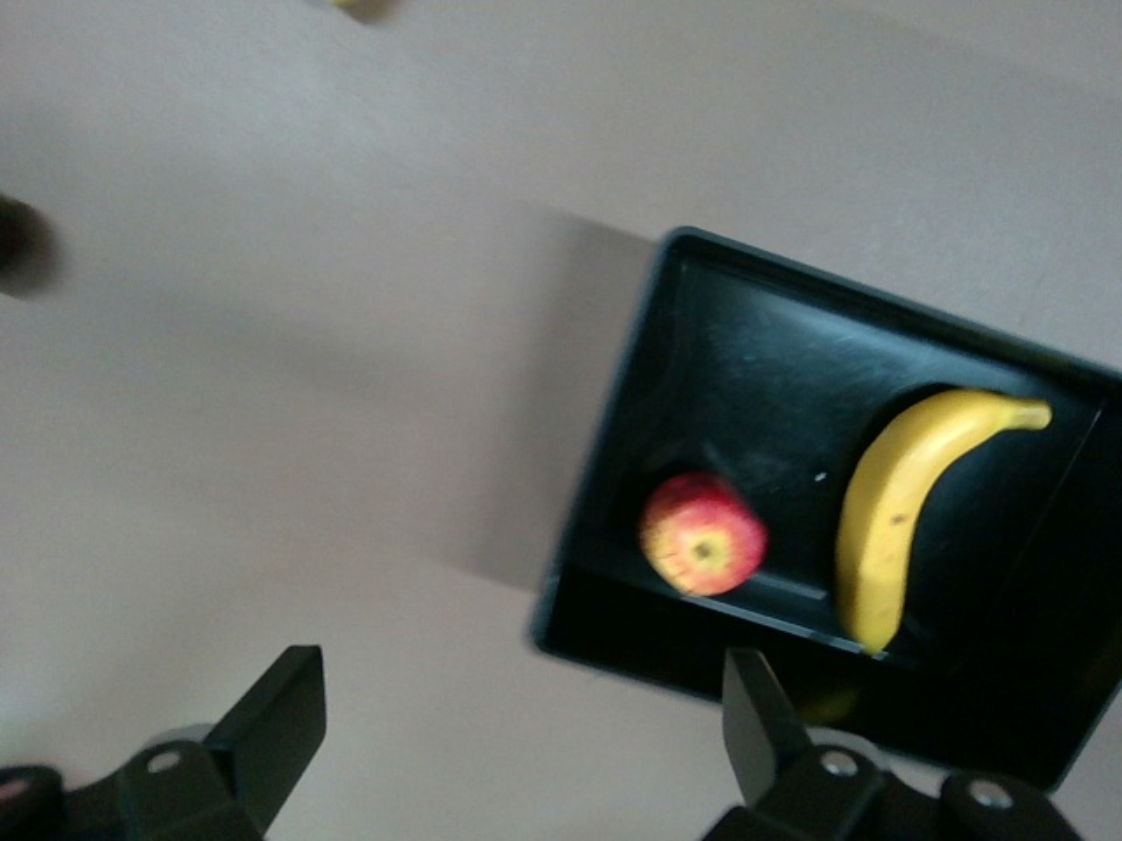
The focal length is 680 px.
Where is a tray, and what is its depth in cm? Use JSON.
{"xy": [765, 368], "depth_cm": 43.2}
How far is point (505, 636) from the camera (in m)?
0.49
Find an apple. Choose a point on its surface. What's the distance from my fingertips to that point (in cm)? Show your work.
Where the fingertips would meet: pixel (523, 684), depth ≈ 16.4 cm
Apple: pixel (703, 538), depth ≈ 39.4 cm
Forward = object depth - fingertip depth = 39.4 - 16.4 = 23.0 cm
Right of the fingertips ≈ 9.0 cm
Down from the fingertips ≈ 0.2 cm
Total distance = √(forward² + right² + down²) = √(23.0² + 9.0² + 0.2²) = 24.7 cm
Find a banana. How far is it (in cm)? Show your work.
Location: (933, 433)
Edges: (837, 602), (989, 393)
Size in the image = √((989 - 837)² + (602 - 393)²) = 258 px
Real size ≈ 16.1 cm
Distance from the camera = focal length · real size / size in the image = 680 · 16.1 / 258 = 42.4 cm
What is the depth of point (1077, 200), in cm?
39.9
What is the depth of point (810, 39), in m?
0.38
